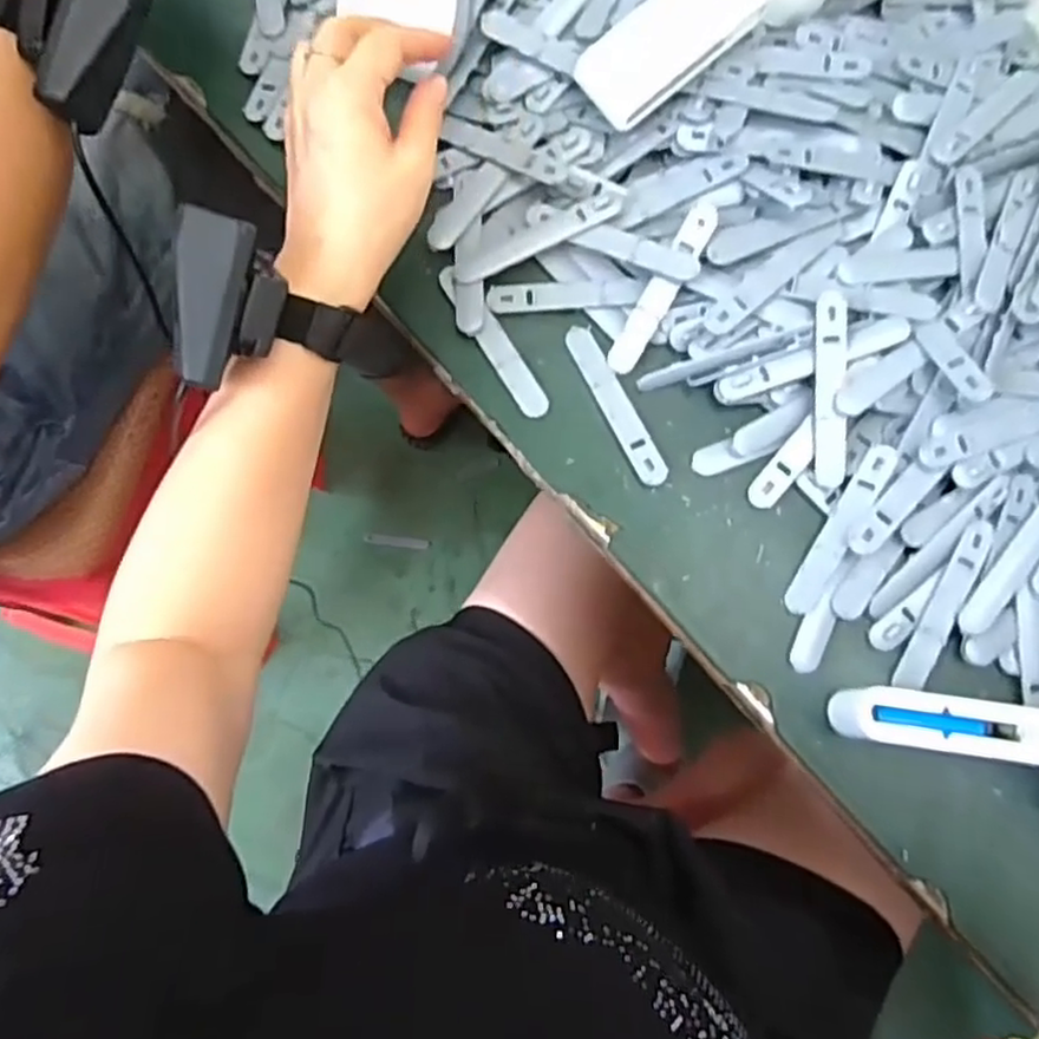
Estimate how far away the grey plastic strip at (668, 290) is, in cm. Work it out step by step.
Endpoints: (712, 203), (614, 371)
Real span ≈ 10.2 cm
Span in the image = √((712 − 614)² + (371 − 203)²) = 194 px
Focal length ≈ 790 px
Distance from the camera = focal length × real span / span in the image = 790 × 10.2 / 194 = 41.5 cm
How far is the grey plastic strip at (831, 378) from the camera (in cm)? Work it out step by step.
Endpoints: (831, 289), (831, 491)
Real span ≈ 10.0 cm
Span in the image = 491 − 289 = 202 px
Distance from the camera = focal length × real span / span in the image = 790 × 10.0 / 202 = 39.1 cm
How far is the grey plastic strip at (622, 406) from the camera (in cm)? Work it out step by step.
Endpoints: (571, 326), (659, 486)
Real span ≈ 9.5 cm
Span in the image = √((659 − 571)² + (486 − 326)²) = 183 px
Distance from the camera = focal length × real span / span in the image = 790 × 9.5 / 183 = 41.0 cm
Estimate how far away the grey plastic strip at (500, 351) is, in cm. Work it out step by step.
Endpoints: (445, 268), (542, 416)
Real span ≈ 9.4 cm
Span in the image = √((542 − 445)² + (416 − 268)²) = 177 px
Distance from the camera = focal length × real span / span in the image = 790 × 9.4 / 177 = 42.0 cm
